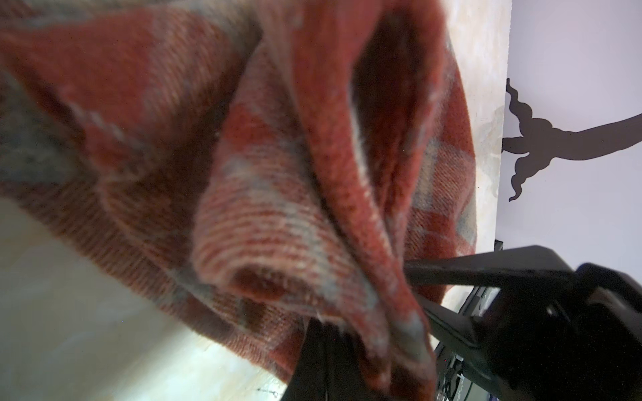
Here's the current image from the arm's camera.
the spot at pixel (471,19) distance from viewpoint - 28.1 centimetres
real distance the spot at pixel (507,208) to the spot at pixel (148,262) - 68.0 centimetres
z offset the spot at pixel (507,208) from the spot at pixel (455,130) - 39.1 centimetres
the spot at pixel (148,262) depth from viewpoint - 7.7 centimetres
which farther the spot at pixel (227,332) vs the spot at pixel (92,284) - The spot at pixel (227,332)
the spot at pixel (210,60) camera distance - 6.8 centimetres
